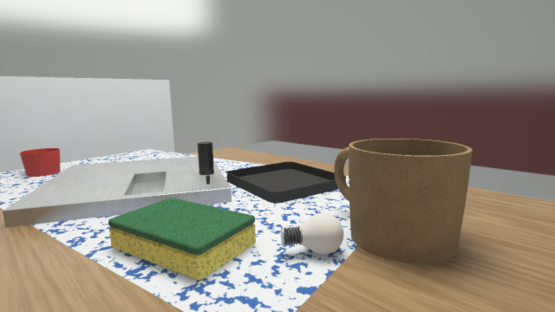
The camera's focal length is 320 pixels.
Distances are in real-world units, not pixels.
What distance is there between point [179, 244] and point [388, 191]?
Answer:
~15 cm
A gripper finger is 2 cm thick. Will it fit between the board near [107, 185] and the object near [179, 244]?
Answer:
yes
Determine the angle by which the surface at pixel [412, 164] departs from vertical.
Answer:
~1°
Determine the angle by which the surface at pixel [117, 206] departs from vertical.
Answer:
~0°
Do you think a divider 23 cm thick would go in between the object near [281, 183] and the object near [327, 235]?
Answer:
no
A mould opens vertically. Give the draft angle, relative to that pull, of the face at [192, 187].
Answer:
~89°
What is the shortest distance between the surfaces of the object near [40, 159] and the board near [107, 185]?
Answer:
~4 cm
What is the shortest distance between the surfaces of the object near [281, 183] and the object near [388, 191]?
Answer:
~6 cm
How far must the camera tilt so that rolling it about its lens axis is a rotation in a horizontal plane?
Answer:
~79°
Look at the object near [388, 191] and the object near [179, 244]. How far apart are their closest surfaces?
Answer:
~8 cm
